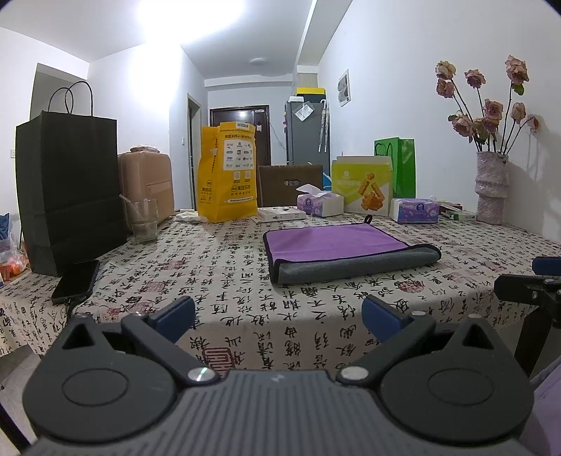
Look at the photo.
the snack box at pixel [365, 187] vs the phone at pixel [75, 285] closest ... the phone
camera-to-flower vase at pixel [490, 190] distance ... 24.4 in
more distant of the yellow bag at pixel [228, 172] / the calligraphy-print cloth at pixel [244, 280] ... the yellow bag
